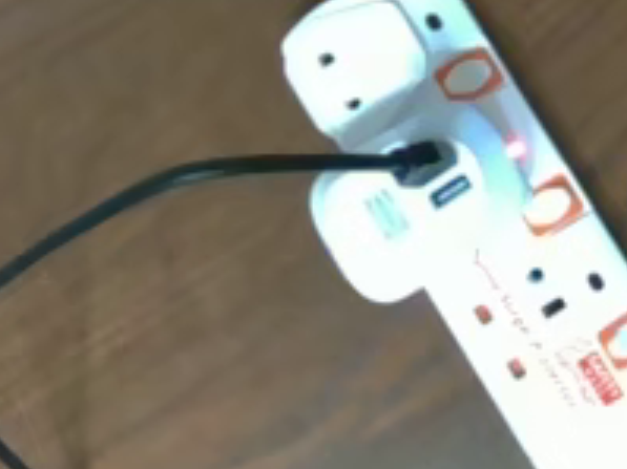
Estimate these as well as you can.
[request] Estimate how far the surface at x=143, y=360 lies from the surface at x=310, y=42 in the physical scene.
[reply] The real-world distance between the surface at x=310, y=42 and the surface at x=143, y=360 is approximately 14.2 centimetres.
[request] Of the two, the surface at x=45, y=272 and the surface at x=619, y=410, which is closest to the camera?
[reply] For the surface at x=45, y=272 versus the surface at x=619, y=410, closer to the camera is the surface at x=619, y=410.
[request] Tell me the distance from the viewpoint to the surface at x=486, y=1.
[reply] Measured from the camera, the surface at x=486, y=1 is 38.2 centimetres away.
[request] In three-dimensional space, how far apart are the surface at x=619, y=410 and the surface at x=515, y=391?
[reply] The distance from the surface at x=619, y=410 to the surface at x=515, y=391 is 3.7 centimetres.
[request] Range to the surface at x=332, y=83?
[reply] The surface at x=332, y=83 is at a depth of 36.7 centimetres.
